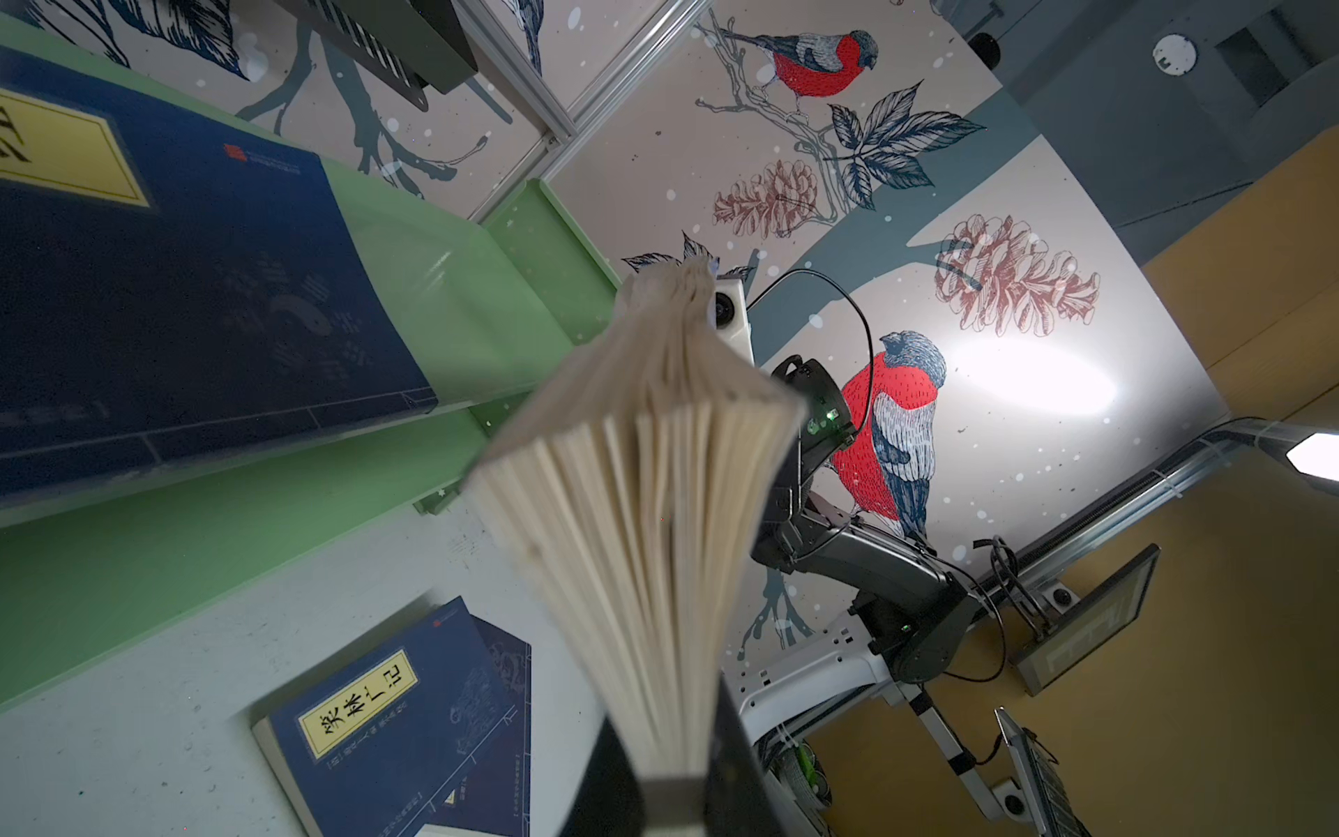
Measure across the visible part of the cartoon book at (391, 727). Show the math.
Real size: about 12.2 cm
Edge pixels: (352, 663), (436, 799)
Size in pixels = sqrt((436 - 352)^2 + (799 - 663)^2) = 160 px
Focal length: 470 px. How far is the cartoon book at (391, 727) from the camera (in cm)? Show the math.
Distance = focal length * real size / size in pixels = 470 * 12.2 / 160 = 35.8 cm
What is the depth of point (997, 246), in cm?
70.8
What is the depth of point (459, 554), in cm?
58.9
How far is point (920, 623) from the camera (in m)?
0.475
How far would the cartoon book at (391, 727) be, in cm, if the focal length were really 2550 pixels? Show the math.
Distance = focal length * real size / size in pixels = 2550 * 12.2 / 160 = 194.4 cm
